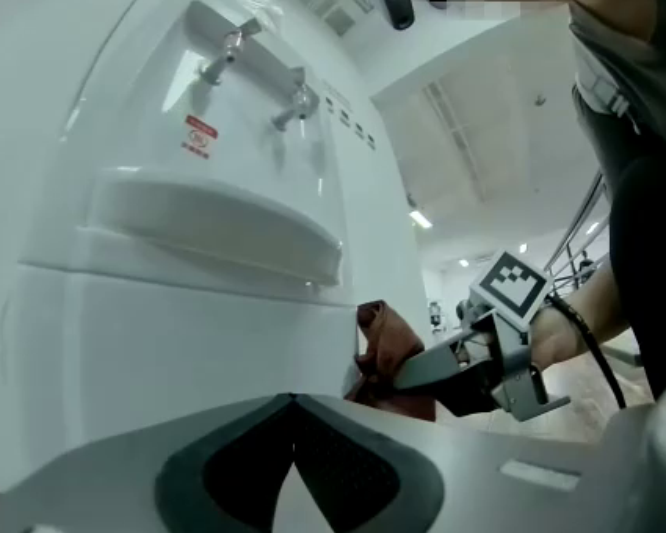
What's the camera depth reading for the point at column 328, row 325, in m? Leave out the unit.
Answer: 0.227
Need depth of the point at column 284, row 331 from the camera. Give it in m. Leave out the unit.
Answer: 0.177
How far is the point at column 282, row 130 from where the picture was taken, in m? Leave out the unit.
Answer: 0.293
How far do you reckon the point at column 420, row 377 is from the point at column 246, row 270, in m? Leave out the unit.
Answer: 0.193
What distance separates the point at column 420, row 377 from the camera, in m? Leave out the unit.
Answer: 0.220
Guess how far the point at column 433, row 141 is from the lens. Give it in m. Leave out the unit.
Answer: 3.787
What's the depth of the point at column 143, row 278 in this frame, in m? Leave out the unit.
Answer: 0.099
